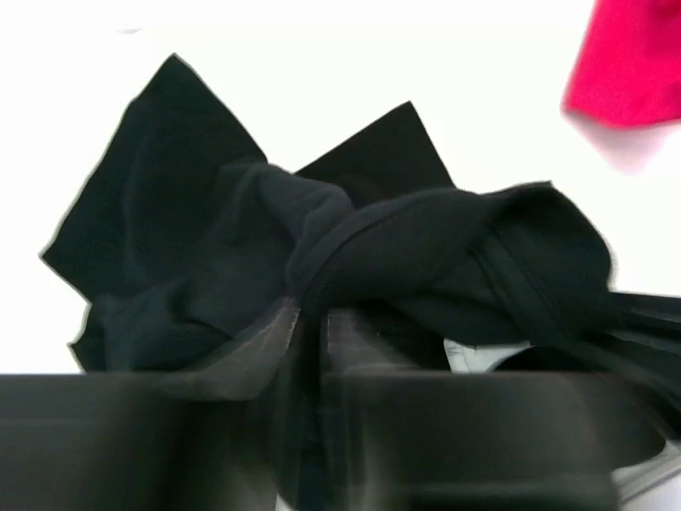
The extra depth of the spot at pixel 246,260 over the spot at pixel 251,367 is 0.201 meters.
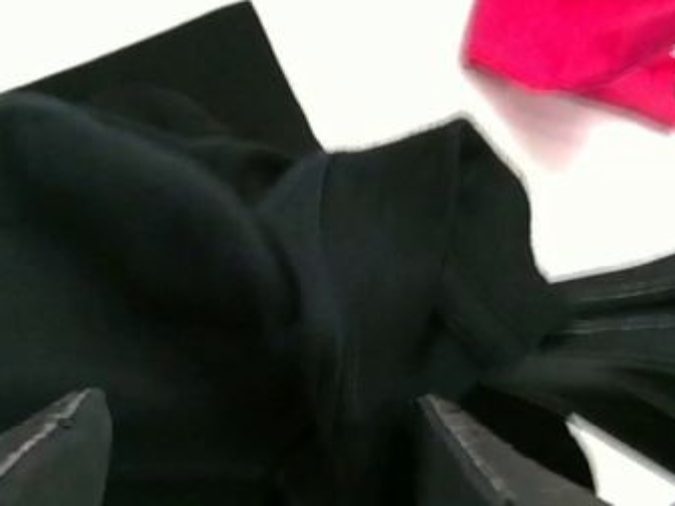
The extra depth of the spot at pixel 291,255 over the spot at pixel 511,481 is 0.061 meters.
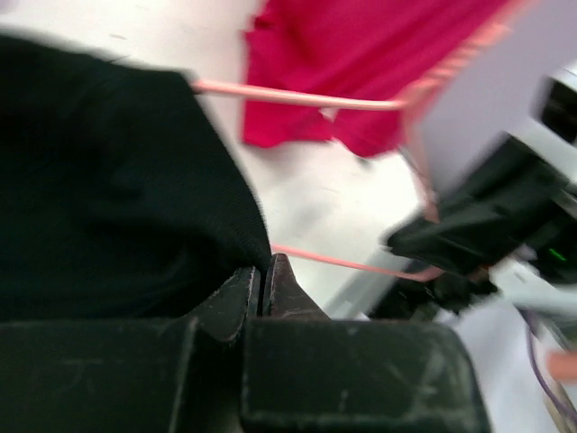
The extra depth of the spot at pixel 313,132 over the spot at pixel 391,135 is 0.225 meters.
